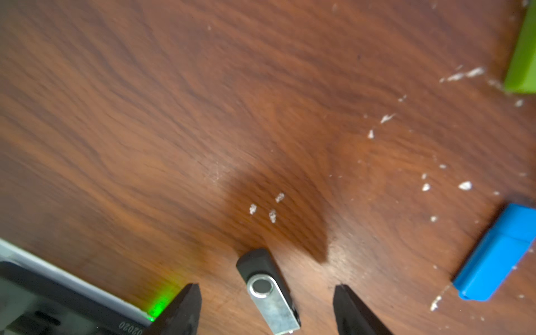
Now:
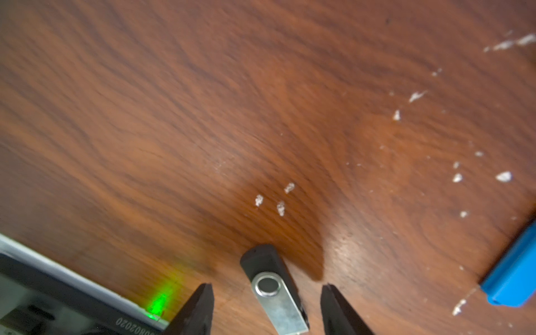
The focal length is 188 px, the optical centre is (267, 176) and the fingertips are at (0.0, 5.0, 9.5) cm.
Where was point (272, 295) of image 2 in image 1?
[265, 296]
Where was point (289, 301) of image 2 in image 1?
[282, 301]
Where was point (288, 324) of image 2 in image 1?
[281, 322]
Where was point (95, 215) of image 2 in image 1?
[102, 224]
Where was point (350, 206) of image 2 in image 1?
[334, 213]
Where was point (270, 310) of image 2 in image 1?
[264, 309]
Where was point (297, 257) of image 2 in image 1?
[288, 260]
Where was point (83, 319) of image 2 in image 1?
[88, 324]
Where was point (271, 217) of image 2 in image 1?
[264, 223]
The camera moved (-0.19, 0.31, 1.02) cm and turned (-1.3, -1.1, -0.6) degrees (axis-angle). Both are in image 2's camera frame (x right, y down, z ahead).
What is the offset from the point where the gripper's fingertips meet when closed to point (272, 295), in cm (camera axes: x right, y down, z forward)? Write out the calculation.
Same point in image 1: (265, 296)
Lens distortion: small
Corrected for the turn = (265, 296) rotated by (1.3, 1.1, 0.6) degrees = (267, 290)
Disparity in x = 267 - 272 = -5 px, too small to triangulate
Depth: about 9.2 cm
Right of the camera: about 0.2 cm
Down from the camera: about 5.4 cm
Offset = (right, down, depth) - fingertips = (0.2, 5.4, 9.2) - (0.0, 5.0, 9.5) = (0.2, 0.4, -0.3) cm
Is that point where the fingertips would close? yes
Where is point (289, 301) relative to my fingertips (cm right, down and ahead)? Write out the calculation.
Same point in image 1: (282, 301)
Lens distortion: small
Corrected for the turn = (282, 301) rotated by (1.3, 1.1, 0.6) degrees = (284, 295)
Disparity in y = 295 - 301 = -6 px, too small to triangulate
Depth: about 9.3 cm
Right of the camera: about 1.1 cm
Down from the camera: about 5.8 cm
Offset = (right, down, depth) - fingertips = (1.1, 5.8, 9.3) - (0.0, 5.0, 9.5) = (1.1, 0.8, -0.2) cm
Is that point where the fingertips would close? yes
